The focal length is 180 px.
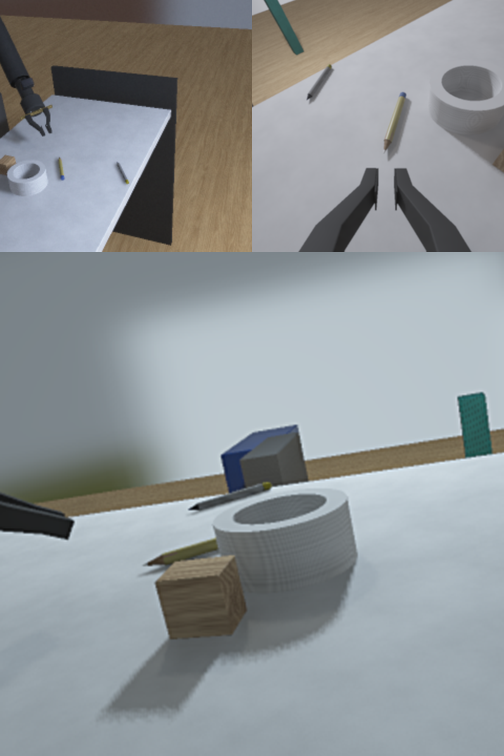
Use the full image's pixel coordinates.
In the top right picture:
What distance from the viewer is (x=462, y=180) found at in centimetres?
20.0

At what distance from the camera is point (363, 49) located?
435mm

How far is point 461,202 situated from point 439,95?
0.131 metres

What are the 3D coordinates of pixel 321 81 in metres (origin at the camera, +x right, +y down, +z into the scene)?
(-0.112, -0.089, 0.366)

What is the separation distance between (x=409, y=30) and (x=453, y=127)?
1.095 ft

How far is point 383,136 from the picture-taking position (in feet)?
0.852

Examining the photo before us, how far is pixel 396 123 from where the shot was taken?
26.1cm

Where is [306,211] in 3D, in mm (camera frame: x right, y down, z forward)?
(-84, 101, 209)

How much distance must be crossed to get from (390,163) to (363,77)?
0.202m

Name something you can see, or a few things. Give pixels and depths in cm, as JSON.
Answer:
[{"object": "pen", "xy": [318, 81], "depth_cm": 36.1}, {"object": "marker", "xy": [394, 121], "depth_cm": 26.0}]

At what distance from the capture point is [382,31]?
7.596 ft

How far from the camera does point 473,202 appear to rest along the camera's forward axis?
183 mm

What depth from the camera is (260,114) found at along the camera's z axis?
33.9 centimetres

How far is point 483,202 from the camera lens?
181 millimetres
